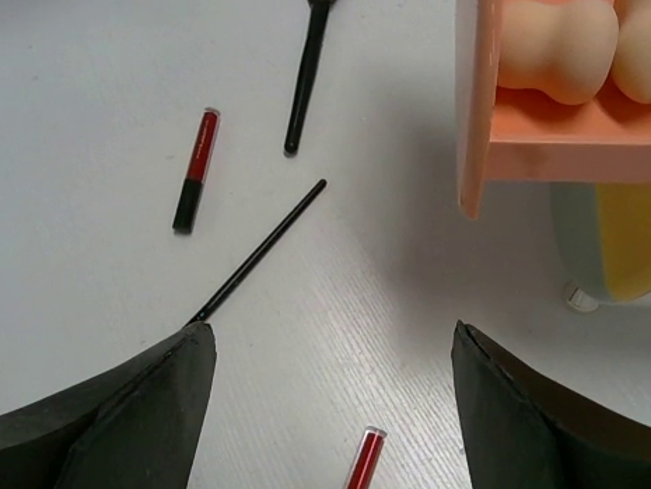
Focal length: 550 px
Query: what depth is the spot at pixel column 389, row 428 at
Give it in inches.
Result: 13.2
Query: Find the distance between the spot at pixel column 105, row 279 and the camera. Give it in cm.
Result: 38.7
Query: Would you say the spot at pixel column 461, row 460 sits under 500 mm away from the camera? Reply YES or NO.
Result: YES
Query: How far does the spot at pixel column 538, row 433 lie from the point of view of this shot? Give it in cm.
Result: 7.9
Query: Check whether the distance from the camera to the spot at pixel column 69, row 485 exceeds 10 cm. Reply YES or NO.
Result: NO
